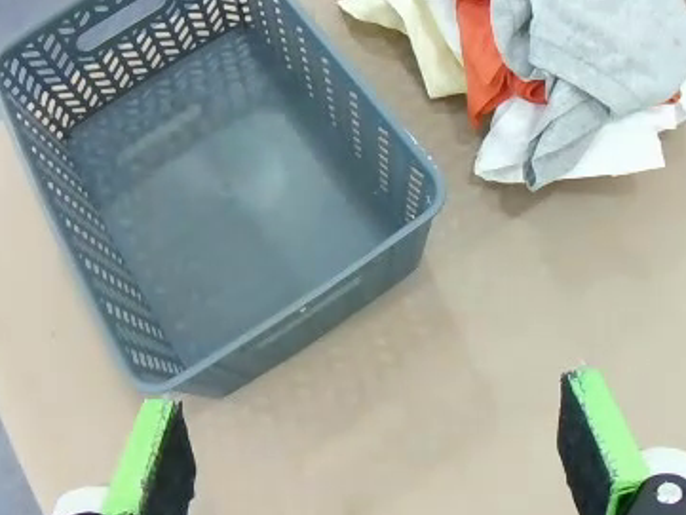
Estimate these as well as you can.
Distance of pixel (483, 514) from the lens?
~0.460 metres

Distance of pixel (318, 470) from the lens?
~0.480 metres

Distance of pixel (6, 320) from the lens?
~0.535 metres

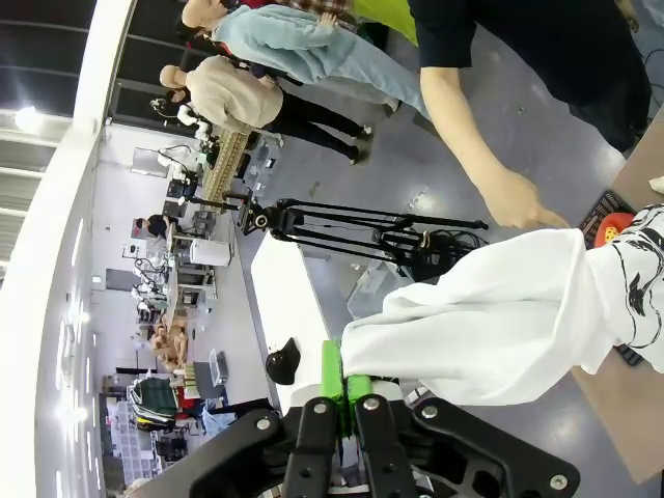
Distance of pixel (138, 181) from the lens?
~5.048 metres

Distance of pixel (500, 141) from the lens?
~1.850 metres

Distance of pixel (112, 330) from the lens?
~5.120 metres

